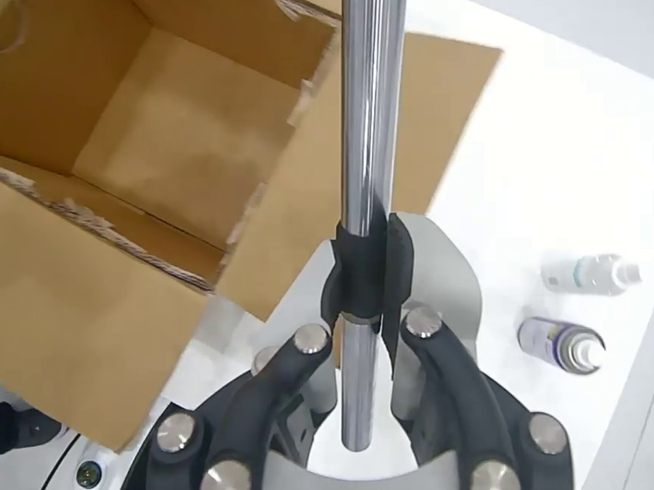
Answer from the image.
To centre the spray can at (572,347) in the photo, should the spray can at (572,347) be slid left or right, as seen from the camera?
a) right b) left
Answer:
b
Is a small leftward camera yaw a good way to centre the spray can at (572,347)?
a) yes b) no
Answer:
b
